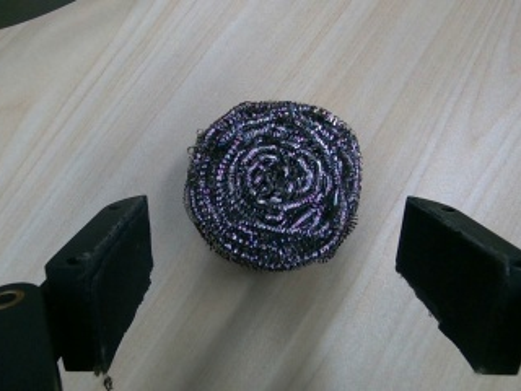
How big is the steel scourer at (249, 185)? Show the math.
Physical size ≈ 5.4 cm
Endpoints: (186, 185), (360, 185)
Size in pixels = 360 - 186 = 174 px
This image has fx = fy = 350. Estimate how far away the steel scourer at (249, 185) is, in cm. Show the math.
Depth = focal length · physical size / size in pixels = 350 · 5.4 / 174 = 10.9 cm
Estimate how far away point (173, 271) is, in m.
0.138
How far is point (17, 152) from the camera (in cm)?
14.7
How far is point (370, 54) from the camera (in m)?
0.161
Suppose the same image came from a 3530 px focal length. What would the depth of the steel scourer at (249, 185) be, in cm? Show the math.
Depth = focal length · physical size / size in pixels = 3530 · 5.4 / 174 = 109.6 cm
